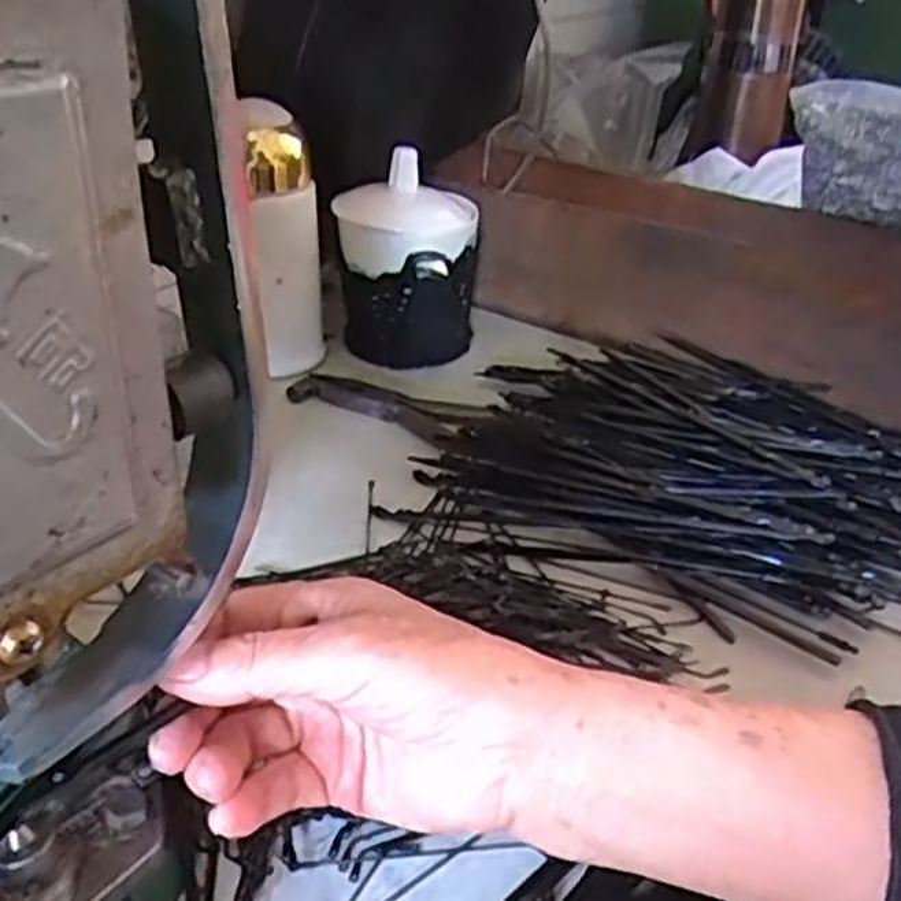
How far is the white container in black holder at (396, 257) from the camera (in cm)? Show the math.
Opposite edges: (399, 144), (421, 368)
True span ≈ 14.1 cm
Apparent span = √((421 − 399)² + (368 − 144)²) = 225 px
Focal length ≈ 970 px
Depth = focal length × true span ÷ apparent span = 970 × 14.1 ÷ 225 = 60.8 cm
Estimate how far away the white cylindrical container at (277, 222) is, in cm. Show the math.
Opposite edges: (272, 102), (302, 374)
True span ≈ 16.4 cm
Apparent span = √((302 − 272)² + (374 − 102)²) = 274 px
Depth = focal length × true span ÷ apparent span = 970 × 16.4 ÷ 274 = 58.1 cm
